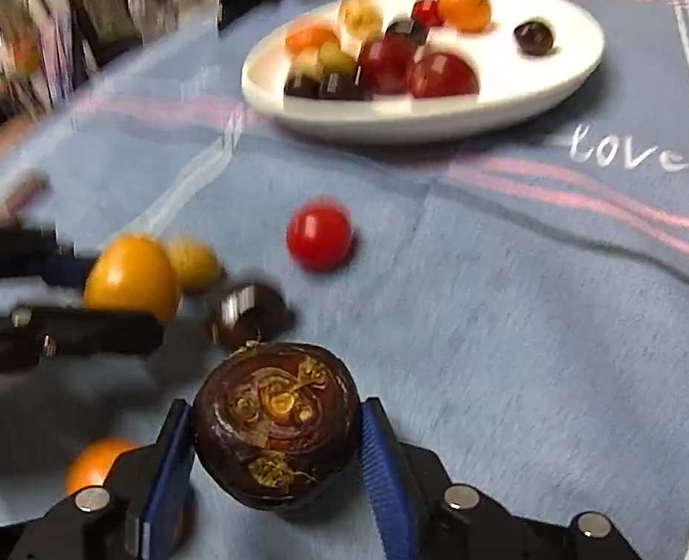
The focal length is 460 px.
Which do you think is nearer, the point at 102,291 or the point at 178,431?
the point at 178,431

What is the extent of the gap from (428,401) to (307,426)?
53 millimetres

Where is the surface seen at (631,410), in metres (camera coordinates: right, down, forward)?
(0.093, 0.040, 0.122)

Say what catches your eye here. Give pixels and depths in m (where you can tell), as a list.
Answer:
- dark brown fruit (276, 425): 0.106 m
- small orange (96, 465)

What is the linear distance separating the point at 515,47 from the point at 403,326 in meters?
0.250

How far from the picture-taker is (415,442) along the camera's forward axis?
0.452 feet

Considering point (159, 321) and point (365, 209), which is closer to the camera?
point (159, 321)

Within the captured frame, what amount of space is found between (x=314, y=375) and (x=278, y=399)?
0.012 m

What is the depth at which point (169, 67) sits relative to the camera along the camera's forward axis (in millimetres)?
476

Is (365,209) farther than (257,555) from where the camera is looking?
Yes

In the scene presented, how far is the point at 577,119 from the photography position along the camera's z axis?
0.726 feet

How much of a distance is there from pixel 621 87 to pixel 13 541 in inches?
13.30

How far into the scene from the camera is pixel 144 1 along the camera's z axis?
966mm

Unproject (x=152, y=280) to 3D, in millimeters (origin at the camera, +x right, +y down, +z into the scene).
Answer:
(-68, 0, 155)

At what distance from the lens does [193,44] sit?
0.518 metres

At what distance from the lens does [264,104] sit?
251mm

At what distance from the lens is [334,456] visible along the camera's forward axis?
10.8 cm

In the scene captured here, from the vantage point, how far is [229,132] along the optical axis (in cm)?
30.6
